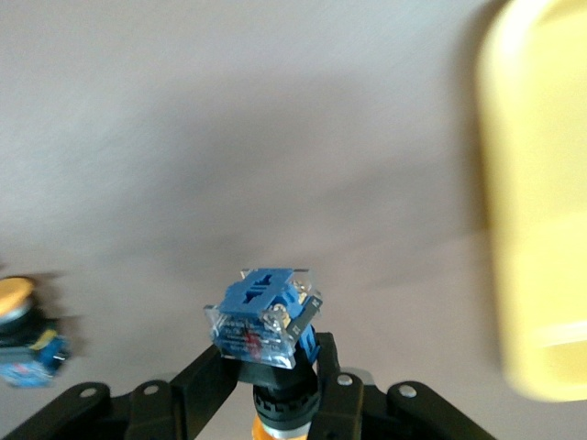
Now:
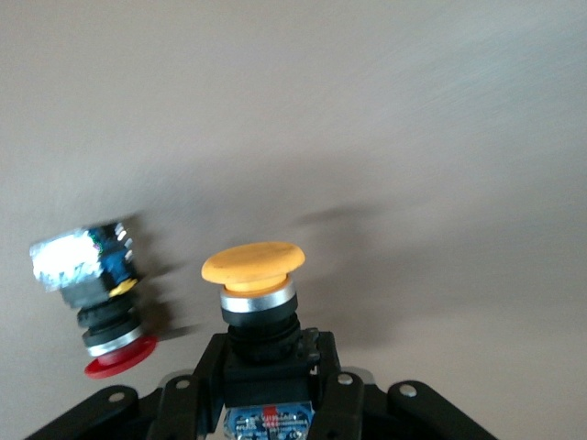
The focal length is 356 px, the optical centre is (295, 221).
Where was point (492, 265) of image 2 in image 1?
[209, 229]
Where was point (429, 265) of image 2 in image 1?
[167, 232]
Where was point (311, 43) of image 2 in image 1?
[29, 70]
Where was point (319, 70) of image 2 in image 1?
[43, 92]
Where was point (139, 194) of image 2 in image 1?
out of view
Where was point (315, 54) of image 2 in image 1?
[36, 79]
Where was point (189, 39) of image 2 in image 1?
out of view
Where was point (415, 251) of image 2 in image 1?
[154, 223]
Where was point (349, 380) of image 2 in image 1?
on the gripper
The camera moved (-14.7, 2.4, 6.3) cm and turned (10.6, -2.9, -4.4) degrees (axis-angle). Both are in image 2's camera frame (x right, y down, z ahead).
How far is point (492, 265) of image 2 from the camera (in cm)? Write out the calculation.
Match in image 1: (209, 229)
Lens distortion: small
With the camera's turn undone = (209, 229) rotated by (-10.6, 2.9, 4.4) degrees = (223, 289)
Shift in x = 223 - 492 = -269 px
Pixels from centre = 223 - 295 = -72 px
Depth = (focal length * move right - pixels from centre * move ahead) / shift = (356 * (-14.7) - (-72) * 6.3) / (-269) = (-5233.2 - (-453.6)) / (-269) = -4779.6 / (-269) = 17.8 cm
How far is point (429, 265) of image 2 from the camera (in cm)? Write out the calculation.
Match in image 1: (167, 232)
Lens distortion: small
With the camera's turn undone = (167, 232) rotated by (-10.6, 2.9, 4.4) degrees = (182, 289)
Shift in x = 182 - 429 = -247 px
Pixels from centre = 182 - 295 = -113 px
Depth = (focal length * move right - pixels from centre * move ahead) / shift = (356 * (-14.7) - (-113) * 6.3) / (-247) = (-5233.2 - (-711.9)) / (-247) = -4521.3 / (-247) = 18.3 cm
